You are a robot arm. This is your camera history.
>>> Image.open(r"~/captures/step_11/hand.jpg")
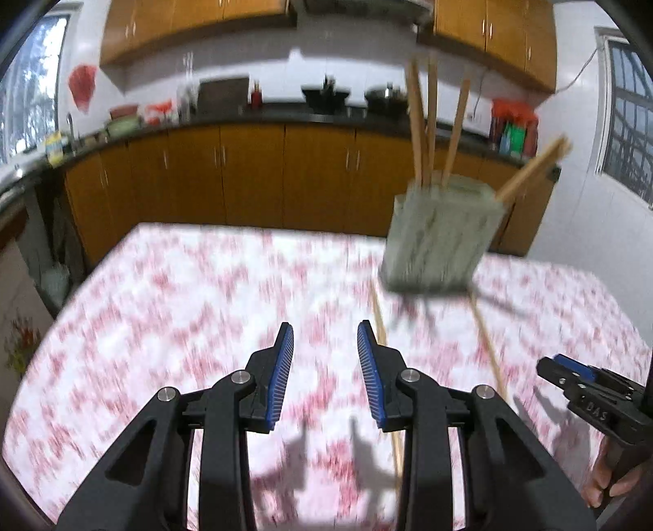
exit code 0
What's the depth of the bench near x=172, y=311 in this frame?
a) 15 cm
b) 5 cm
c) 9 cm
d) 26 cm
d
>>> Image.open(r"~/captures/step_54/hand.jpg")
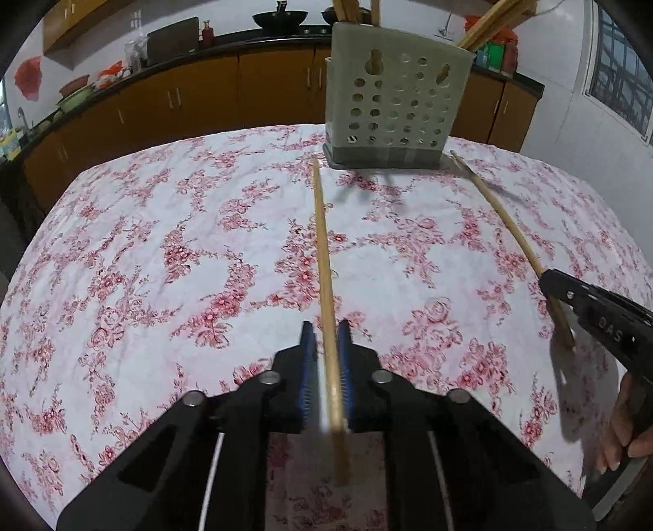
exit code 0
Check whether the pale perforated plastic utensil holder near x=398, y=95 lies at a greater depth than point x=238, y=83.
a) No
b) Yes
a
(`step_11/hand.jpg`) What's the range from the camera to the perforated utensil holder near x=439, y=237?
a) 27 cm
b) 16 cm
a
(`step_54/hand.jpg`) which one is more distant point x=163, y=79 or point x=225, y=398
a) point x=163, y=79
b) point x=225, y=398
a
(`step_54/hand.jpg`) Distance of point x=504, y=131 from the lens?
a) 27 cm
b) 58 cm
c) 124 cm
c
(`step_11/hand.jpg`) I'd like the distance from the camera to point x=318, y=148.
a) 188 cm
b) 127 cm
b
